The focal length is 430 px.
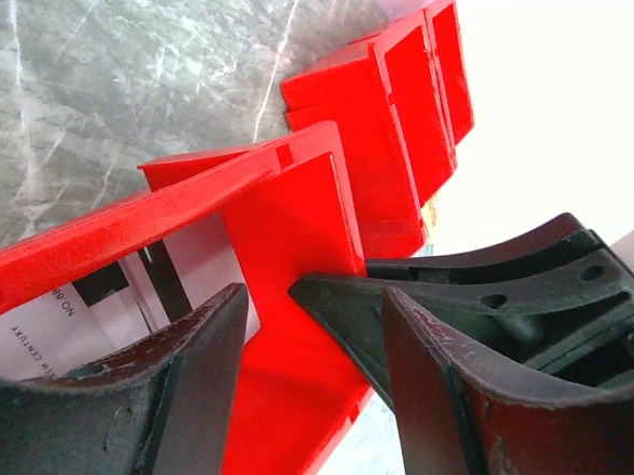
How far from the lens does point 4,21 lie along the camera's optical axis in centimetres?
15.4

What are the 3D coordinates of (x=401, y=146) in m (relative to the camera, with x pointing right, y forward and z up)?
(0.054, 0.273, 0.058)

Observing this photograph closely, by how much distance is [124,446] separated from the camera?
6.0 cm

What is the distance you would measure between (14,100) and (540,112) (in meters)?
0.623

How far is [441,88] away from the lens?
36.4 centimetres

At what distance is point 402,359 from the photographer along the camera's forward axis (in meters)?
0.118

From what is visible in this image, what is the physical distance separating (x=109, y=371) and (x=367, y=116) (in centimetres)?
23.0

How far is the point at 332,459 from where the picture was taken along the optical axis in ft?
1.086

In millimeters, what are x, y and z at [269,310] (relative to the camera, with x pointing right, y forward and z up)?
(-24, 214, -37)

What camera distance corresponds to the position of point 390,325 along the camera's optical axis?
0.451 ft

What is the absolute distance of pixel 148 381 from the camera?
70mm

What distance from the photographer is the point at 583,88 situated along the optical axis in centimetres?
55.9

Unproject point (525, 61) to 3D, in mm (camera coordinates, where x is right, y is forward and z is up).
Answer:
(258, 523, 217)

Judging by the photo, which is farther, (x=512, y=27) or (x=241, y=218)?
(x=512, y=27)

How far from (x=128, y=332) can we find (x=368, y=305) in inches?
3.67

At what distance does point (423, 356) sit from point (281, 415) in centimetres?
10.8

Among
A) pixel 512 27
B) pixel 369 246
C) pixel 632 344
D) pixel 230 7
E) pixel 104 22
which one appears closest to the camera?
pixel 632 344

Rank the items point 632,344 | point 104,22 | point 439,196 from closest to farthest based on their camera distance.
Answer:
point 632,344
point 104,22
point 439,196

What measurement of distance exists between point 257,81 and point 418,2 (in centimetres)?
27.7

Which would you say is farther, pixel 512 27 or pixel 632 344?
pixel 512 27

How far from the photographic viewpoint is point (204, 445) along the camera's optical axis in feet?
0.326

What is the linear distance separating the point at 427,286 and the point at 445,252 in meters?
0.482

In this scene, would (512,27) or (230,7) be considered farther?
(512,27)
